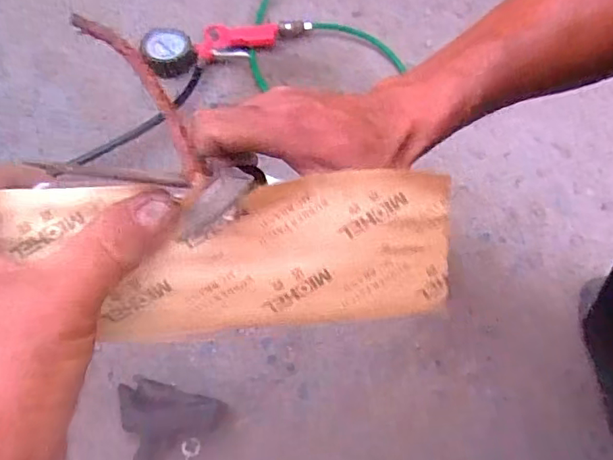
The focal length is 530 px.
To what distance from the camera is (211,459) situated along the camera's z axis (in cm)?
55.8

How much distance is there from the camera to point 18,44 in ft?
2.50

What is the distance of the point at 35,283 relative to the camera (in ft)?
0.63

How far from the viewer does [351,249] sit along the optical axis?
23.2cm

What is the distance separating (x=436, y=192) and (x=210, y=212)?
9.8 centimetres

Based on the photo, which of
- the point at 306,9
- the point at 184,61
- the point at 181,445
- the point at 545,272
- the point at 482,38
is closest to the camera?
the point at 482,38

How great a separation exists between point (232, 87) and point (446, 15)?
1.177 feet

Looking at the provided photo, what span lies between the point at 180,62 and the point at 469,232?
458mm

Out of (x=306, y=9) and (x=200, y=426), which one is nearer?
(x=200, y=426)

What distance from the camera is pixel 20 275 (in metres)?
0.19

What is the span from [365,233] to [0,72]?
28.11 inches

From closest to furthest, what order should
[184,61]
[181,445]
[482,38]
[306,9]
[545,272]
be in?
[482,38], [181,445], [545,272], [184,61], [306,9]

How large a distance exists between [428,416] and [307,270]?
446 mm

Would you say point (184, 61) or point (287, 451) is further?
point (184, 61)

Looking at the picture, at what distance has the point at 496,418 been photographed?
2.010 feet

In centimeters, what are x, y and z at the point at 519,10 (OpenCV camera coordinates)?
(13.5, -13.8, 32.5)

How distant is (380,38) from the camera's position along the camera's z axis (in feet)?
2.64

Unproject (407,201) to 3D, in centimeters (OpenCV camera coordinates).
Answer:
(4.4, -1.3, 22.9)

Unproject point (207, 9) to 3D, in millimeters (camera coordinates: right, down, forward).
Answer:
(-156, -350, 823)

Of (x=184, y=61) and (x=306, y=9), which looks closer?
(x=184, y=61)

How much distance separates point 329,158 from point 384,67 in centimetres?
55.1

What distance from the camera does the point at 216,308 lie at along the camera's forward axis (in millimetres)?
231

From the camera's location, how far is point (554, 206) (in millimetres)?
702
